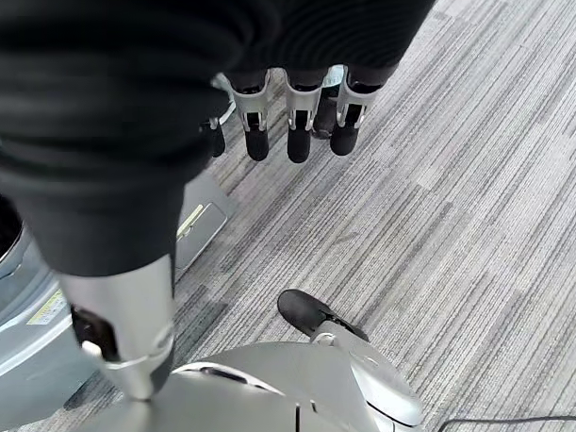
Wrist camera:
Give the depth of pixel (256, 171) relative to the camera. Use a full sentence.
In this image, the depth of pixel (256, 171) is roughly 66.2 cm.
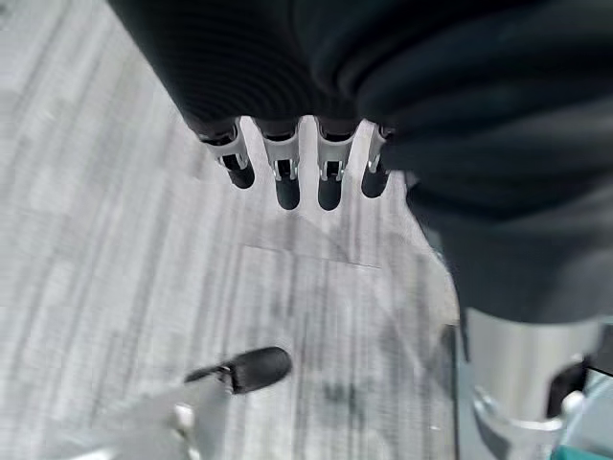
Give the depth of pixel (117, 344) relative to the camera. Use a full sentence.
In this image, the depth of pixel (117, 344) is roughly 44.2 cm.
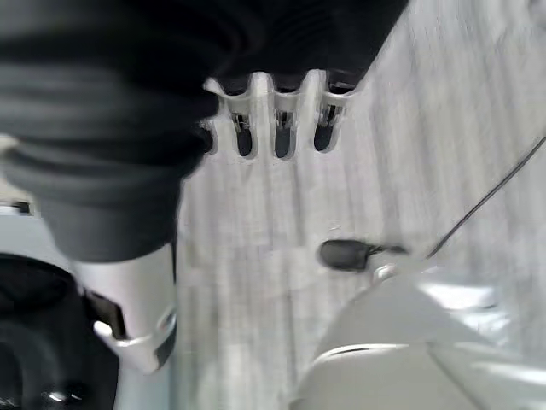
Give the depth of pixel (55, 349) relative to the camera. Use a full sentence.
In this image, the depth of pixel (55, 349) is roughly 37.7 cm.
